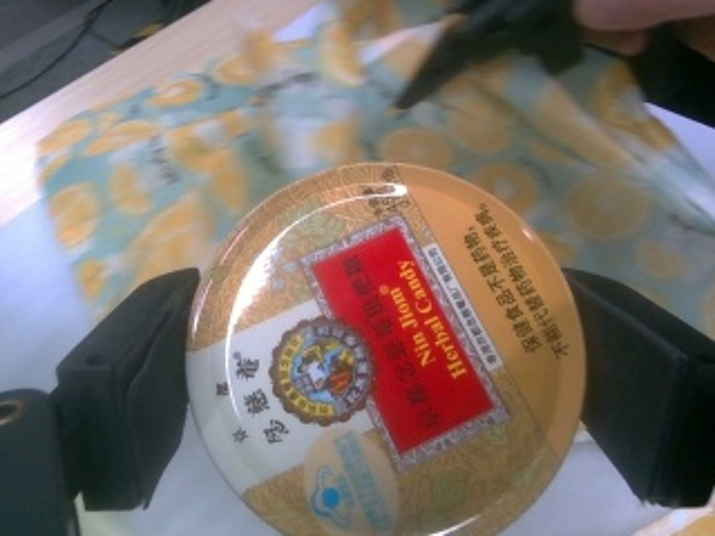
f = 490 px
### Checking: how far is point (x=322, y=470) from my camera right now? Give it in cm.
Maybe 7.2 cm.

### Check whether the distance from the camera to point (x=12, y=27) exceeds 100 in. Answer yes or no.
No.

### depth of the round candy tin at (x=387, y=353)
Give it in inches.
2.9 in from the camera.

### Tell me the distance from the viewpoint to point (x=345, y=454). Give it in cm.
Its depth is about 7.2 cm.

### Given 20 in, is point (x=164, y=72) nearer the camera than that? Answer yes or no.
Yes.

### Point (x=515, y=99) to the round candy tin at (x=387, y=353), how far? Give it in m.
Roughly 0.194 m.

